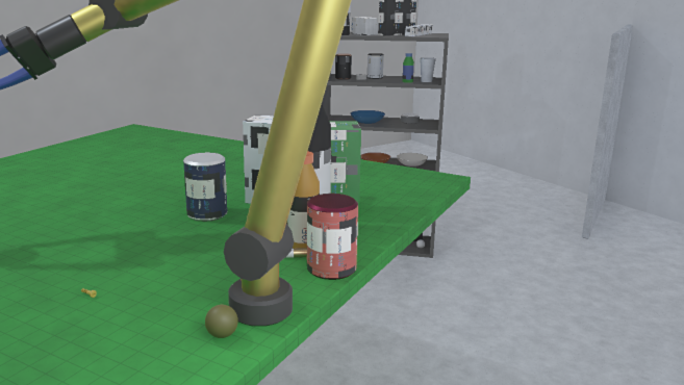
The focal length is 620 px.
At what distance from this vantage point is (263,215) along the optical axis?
739mm

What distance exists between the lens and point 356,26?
9.126 ft

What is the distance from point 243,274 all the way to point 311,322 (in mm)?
117

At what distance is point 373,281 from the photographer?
2725 mm

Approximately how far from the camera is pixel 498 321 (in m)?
2.442

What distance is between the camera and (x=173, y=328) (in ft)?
2.523

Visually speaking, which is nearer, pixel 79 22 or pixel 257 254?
pixel 257 254

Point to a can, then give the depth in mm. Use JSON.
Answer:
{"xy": [205, 186], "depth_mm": 1083}

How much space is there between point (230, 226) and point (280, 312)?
0.342m

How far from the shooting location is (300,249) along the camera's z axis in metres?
0.970

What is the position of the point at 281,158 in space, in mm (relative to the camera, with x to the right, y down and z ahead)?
(-69, -38, 707)

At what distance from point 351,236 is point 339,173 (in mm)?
235

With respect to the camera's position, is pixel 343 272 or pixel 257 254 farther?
pixel 343 272

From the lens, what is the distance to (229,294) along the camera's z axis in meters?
0.789

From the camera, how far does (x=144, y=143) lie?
162.3cm

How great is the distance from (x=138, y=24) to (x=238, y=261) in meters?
0.481

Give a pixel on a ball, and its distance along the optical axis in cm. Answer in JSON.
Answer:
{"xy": [221, 321], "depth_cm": 73.1}

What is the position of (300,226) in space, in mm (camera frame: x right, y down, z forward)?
(-66, 54, 981)
